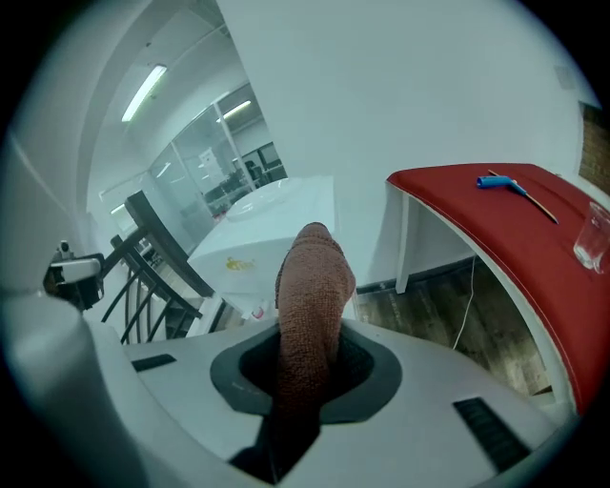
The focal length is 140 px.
distance from camera to the brown cloth @ (310, 295): 57 millimetres
distance from camera to the surface at (254, 174): 2920 millimetres
distance from camera to the surface at (278, 260): 180 millimetres
distance from camera to the surface at (235, 333): 55 millimetres
